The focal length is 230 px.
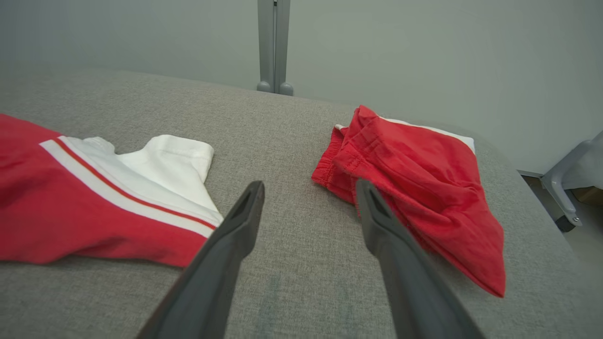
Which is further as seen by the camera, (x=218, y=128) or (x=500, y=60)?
(x=500, y=60)

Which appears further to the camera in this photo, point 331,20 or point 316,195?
point 331,20

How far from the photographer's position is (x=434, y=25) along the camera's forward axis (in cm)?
48.6

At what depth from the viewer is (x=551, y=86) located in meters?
0.54

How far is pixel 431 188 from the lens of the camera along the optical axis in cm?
16.5

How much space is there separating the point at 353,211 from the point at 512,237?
0.16 metres

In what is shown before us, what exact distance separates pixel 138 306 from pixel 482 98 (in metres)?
0.76

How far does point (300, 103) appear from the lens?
1.070 feet

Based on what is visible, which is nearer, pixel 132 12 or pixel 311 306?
pixel 311 306

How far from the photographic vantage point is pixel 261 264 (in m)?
0.16

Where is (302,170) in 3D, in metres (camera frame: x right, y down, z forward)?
(0.000, 0.003, 0.229)

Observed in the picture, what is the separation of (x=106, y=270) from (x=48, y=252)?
4.1 cm

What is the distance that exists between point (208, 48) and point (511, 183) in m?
0.63

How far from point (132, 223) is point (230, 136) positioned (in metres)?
0.13

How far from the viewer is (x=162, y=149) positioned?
21.1 cm

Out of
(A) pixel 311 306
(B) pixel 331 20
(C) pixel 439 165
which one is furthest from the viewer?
(B) pixel 331 20

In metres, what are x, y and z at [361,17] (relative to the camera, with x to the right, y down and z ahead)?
(0.125, -0.319, 0.488)

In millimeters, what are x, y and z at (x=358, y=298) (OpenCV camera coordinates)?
(39, 90, 158)

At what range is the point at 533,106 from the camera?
58.2 centimetres

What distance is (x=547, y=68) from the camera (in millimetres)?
512

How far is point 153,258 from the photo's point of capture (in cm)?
15.1

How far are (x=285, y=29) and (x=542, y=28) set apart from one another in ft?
1.80

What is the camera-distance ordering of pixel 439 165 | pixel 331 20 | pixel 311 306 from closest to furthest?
pixel 311 306
pixel 439 165
pixel 331 20
